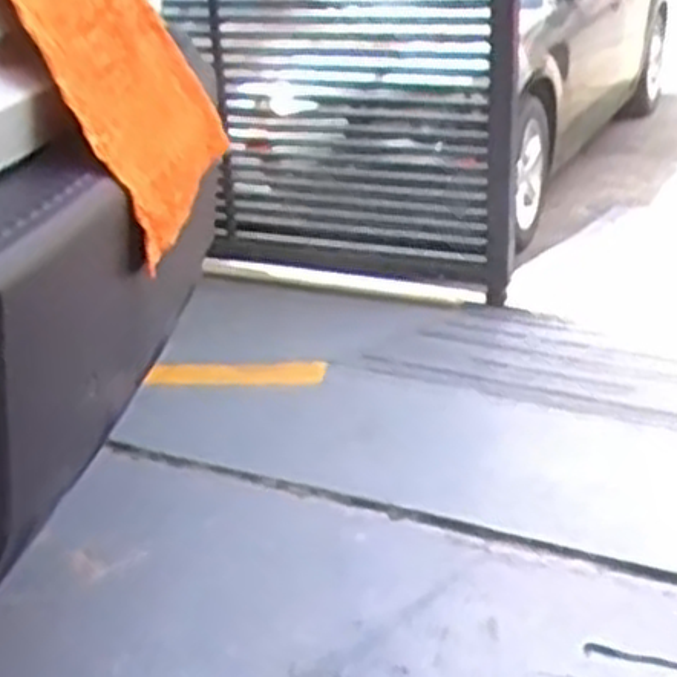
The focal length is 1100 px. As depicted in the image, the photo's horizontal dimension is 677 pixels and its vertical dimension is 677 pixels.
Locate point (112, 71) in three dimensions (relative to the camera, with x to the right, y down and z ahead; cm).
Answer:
(-20.9, -24.6, 101.6)

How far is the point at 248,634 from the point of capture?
1721 mm

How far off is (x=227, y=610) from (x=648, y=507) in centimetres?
98.2

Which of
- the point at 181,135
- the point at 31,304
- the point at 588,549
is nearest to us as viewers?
the point at 31,304

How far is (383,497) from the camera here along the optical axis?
2.338m

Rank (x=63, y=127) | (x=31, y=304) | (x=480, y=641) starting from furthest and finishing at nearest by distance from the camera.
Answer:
1. (x=480, y=641)
2. (x=63, y=127)
3. (x=31, y=304)

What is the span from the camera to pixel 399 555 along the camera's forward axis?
80.07 inches

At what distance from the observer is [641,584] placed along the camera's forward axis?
1954mm

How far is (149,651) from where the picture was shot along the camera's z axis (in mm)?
1670

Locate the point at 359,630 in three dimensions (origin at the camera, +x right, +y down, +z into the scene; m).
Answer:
(0.033, 0.468, 1.744)

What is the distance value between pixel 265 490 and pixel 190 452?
0.244 meters

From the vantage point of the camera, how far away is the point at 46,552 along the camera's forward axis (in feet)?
6.330

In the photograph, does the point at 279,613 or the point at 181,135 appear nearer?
the point at 181,135

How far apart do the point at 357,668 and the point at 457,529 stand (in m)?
0.605

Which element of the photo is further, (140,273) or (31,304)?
(140,273)

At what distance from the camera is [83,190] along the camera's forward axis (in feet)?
2.726

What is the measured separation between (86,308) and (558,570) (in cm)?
136.7

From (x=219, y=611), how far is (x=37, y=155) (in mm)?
1077

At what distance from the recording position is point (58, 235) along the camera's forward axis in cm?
77.4

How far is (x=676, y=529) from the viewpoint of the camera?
7.224 feet

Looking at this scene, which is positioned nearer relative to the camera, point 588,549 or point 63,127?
point 63,127

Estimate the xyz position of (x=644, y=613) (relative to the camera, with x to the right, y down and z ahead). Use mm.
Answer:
(507, 457, 1820)

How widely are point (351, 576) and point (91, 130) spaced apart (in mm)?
1238
